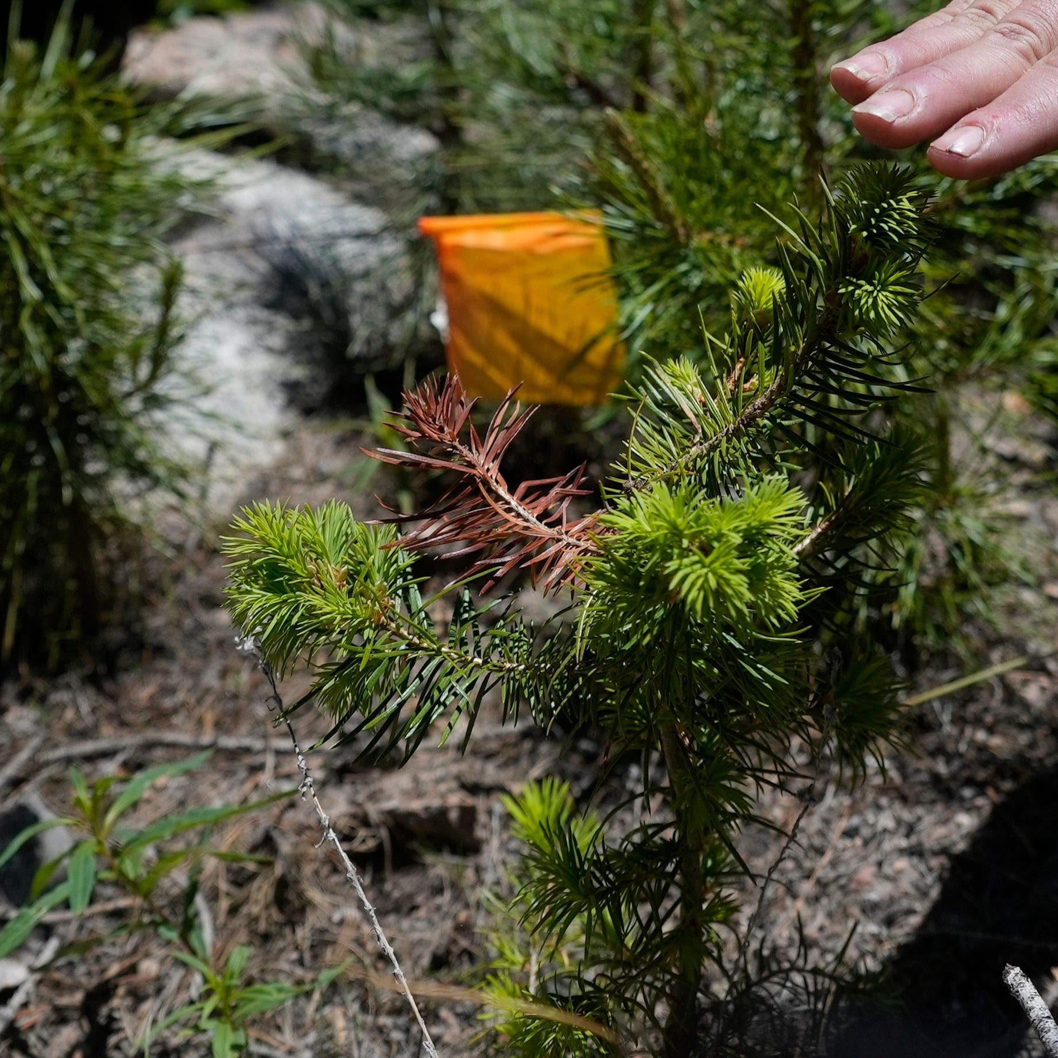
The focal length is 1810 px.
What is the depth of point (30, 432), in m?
0.822
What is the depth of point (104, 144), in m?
0.815
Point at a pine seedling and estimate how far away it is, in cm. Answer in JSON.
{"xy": [0, 311], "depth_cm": 80.0}
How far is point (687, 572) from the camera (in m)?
0.458
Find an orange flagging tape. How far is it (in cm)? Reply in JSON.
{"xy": [528, 307], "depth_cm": 72.9}
